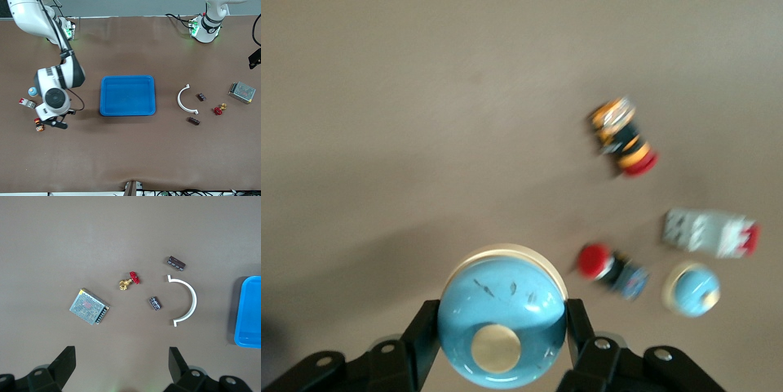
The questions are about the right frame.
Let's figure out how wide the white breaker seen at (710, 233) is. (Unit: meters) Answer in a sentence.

To fit around the white breaker seen at (710, 233), the fingers should spread 0.051 meters.

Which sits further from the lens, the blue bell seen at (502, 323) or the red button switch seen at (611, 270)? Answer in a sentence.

Of the two, the red button switch seen at (611, 270) and the blue bell seen at (502, 323), the farther is the red button switch.

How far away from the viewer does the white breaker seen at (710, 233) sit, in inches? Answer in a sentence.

Seen from the camera, the white breaker seen at (710, 233) lies at a depth of 13.6 inches.

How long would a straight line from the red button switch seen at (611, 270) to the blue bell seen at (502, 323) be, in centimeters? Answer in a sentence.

The blue bell seen at (502, 323) lies at a distance from the red button switch seen at (611, 270) of about 23.7 centimeters.

